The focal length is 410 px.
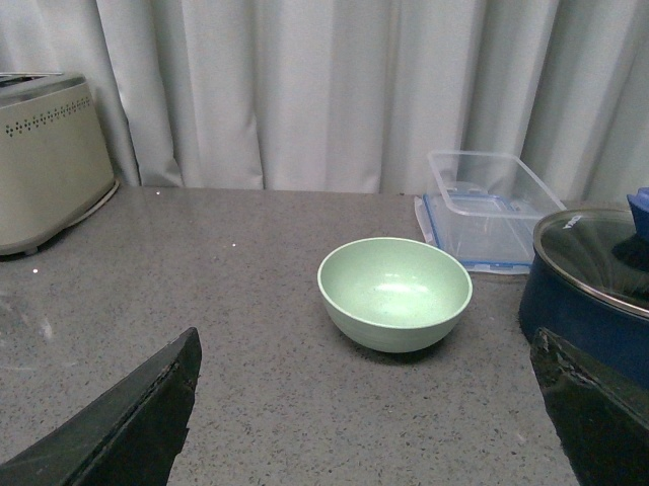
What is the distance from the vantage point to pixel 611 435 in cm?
7.4

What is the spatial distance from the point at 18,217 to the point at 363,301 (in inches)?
16.47

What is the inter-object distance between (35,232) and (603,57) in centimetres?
77.5

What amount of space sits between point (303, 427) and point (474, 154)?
1.642 ft

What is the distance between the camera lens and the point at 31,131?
0.488 meters

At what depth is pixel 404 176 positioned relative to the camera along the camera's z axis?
66.7 cm

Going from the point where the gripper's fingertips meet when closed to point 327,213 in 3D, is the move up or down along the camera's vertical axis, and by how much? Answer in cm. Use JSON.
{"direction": "up", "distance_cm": 7.5}

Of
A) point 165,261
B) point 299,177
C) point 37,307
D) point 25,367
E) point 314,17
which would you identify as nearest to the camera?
point 25,367

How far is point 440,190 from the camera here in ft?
1.594

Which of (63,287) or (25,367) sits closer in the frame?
(25,367)

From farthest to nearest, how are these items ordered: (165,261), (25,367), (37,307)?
(165,261), (37,307), (25,367)

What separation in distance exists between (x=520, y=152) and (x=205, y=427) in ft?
1.922

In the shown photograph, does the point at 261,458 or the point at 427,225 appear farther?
the point at 427,225

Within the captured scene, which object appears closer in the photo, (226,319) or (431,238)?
(226,319)

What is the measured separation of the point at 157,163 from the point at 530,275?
1.898 ft

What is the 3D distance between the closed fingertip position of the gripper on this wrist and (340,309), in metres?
0.225

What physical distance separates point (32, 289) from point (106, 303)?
0.103 metres

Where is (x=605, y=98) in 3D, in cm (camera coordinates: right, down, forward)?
(40.0, -21.4, 57.0)

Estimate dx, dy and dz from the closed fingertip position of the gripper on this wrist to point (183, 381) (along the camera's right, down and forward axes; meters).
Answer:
(-0.040, 0.007, -0.010)

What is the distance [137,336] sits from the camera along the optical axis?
1.255ft

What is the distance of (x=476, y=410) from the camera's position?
1.012ft

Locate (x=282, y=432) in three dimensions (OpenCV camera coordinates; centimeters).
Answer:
(-3.1, 13.5, 29.3)

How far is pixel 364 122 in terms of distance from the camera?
2.010 ft

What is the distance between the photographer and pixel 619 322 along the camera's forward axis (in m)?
0.284

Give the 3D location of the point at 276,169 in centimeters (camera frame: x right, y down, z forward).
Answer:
(-8.0, -13.0, 66.8)

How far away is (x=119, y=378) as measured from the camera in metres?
0.339

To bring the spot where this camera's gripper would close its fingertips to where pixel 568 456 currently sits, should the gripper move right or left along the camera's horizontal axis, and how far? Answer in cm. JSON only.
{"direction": "right", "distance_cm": 4.5}
